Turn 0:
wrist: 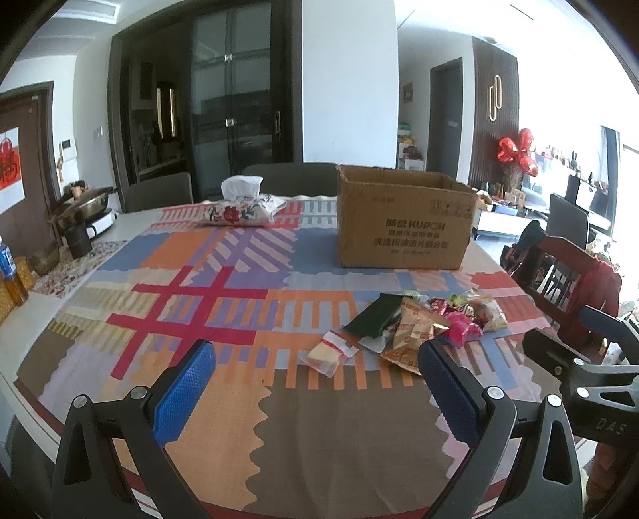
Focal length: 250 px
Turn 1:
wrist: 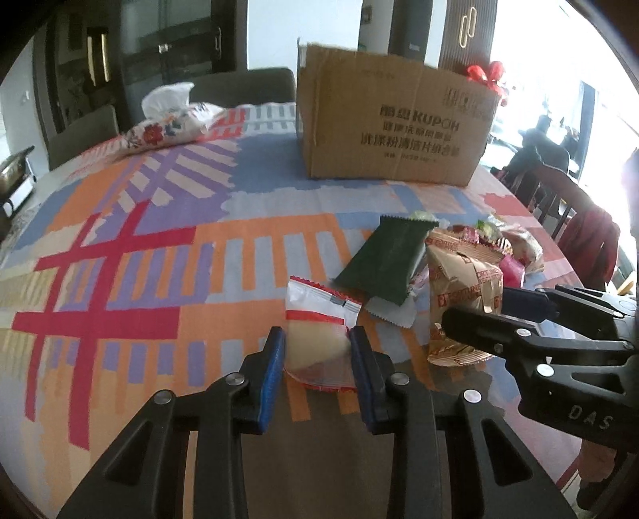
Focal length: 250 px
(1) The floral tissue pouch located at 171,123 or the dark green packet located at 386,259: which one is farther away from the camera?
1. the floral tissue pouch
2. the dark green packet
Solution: 1
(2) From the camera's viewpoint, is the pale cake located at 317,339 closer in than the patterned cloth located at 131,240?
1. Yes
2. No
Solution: 1
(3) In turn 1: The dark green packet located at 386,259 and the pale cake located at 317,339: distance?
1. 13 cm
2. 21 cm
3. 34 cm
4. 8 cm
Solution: 4
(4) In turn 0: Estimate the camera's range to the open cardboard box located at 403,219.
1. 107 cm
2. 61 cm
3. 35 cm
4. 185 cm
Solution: 3
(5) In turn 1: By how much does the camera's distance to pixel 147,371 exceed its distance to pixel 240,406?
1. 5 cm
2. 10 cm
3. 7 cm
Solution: 1
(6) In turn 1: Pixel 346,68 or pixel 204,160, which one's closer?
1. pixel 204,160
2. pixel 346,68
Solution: 2
